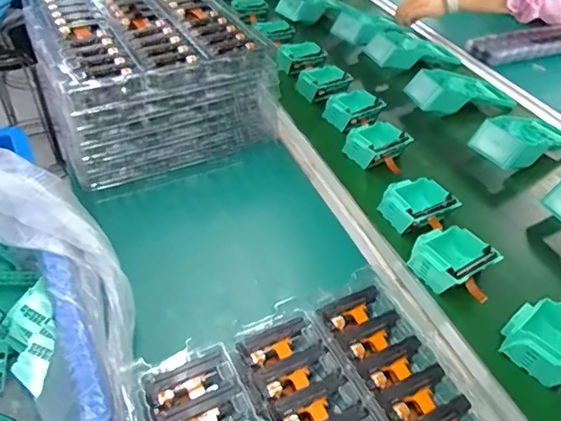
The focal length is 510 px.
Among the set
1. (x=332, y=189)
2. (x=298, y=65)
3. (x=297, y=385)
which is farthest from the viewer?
(x=298, y=65)

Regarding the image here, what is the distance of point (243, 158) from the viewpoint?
2.438ft

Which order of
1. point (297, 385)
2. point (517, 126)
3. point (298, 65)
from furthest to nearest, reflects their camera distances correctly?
point (298, 65)
point (517, 126)
point (297, 385)

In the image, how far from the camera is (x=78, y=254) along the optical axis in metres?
0.53

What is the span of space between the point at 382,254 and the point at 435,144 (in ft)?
0.92

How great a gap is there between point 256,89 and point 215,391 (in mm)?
417

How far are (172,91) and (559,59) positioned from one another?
82.2 cm

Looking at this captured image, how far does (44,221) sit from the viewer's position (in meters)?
0.53

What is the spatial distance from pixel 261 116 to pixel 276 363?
0.39 metres

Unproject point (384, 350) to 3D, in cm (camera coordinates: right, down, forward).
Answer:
(9.5, 12.7, 45.5)

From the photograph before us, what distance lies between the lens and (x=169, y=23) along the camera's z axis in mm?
762

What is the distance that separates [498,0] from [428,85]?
1.166 ft

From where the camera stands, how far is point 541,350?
464mm

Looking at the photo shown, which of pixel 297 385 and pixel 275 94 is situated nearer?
pixel 297 385

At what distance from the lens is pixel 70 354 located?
432 mm

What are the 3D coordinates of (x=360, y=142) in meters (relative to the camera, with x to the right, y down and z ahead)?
(0.117, -0.098, 0.726)

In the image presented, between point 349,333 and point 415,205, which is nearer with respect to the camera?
point 349,333

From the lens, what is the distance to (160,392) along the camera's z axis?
1.394 feet

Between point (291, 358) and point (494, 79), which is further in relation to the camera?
point (494, 79)

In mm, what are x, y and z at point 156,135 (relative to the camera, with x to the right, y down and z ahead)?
(-160, -96, 664)

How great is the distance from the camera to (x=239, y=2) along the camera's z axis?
1.15m

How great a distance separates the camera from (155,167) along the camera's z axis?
68.8 centimetres

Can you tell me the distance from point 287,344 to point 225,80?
36.6cm
